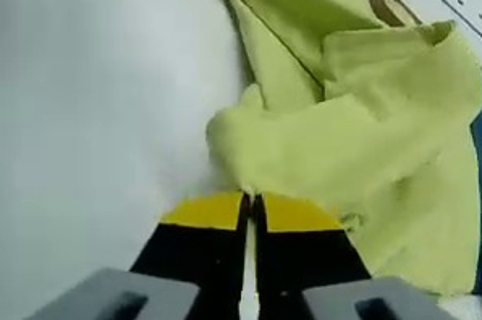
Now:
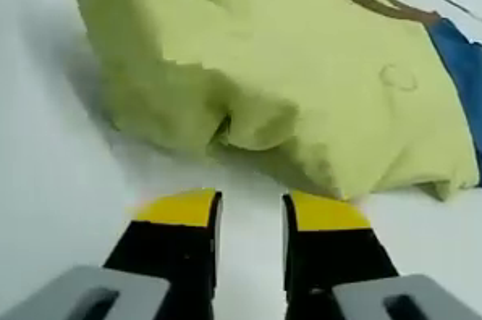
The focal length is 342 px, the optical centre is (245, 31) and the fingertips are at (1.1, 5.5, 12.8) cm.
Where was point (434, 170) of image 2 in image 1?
[428, 277]
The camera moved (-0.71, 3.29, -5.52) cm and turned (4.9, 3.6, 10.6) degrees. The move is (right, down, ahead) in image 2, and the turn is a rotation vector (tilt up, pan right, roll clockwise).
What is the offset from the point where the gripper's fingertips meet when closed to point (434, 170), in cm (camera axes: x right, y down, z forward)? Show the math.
In image 1: (428, 277)
Lens distortion: too large to triangulate
Depth by eye ≈ 17.5 cm
Right of the camera ≈ 11.6 cm
Down from the camera ≈ 8.6 cm
Offset = (right, down, depth) - fingertips = (11.6, 8.6, 17.5) - (1.1, 5.5, 12.8) = (10.5, 3.1, 4.7) cm
Between the fingers? no
